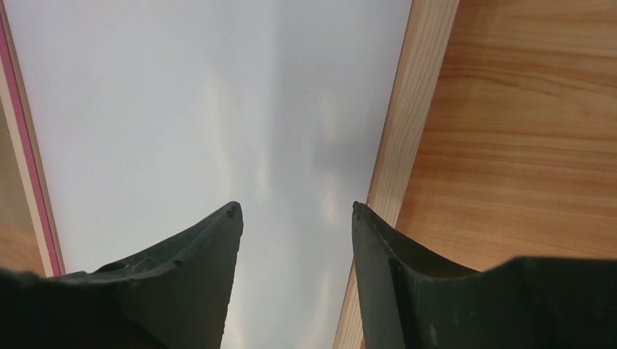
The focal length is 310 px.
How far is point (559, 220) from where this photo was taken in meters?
0.15

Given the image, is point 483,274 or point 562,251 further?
point 562,251

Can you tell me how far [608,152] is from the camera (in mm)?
136

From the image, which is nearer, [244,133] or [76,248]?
[244,133]

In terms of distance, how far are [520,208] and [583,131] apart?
0.04 metres

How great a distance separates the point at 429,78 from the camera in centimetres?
14.2

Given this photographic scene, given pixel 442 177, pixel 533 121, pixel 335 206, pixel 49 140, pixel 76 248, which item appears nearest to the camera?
pixel 533 121

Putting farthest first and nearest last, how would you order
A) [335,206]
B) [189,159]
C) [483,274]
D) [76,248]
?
[76,248] → [189,159] → [335,206] → [483,274]

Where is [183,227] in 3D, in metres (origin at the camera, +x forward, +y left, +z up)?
(0.252, 0.098, -0.044)

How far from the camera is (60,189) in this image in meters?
0.30

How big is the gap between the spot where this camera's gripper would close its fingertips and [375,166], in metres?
0.05

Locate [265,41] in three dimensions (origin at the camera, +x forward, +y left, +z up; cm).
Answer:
(17.8, 2.3, 7.5)

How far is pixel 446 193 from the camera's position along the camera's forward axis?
0.17 m

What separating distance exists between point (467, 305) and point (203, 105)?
0.651 feet

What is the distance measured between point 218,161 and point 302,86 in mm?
83

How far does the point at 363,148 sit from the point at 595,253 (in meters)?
0.12

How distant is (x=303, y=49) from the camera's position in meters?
0.17

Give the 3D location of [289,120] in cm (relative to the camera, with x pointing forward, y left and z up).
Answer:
(18.9, 0.9, 3.2)

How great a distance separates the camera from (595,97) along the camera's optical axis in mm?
131

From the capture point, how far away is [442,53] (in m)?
0.14

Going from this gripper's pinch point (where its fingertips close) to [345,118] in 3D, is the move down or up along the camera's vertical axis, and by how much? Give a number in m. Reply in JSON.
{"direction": "up", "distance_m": 0.048}

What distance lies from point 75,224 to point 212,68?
0.24 meters

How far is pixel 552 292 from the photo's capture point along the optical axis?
31 mm

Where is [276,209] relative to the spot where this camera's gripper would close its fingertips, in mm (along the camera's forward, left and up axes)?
(64, 14, -7)

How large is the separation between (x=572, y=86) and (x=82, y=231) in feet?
1.30

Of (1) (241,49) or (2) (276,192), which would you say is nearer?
(1) (241,49)

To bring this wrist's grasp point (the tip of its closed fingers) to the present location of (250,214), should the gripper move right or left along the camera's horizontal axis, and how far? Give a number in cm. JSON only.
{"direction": "left", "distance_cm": 3.3}
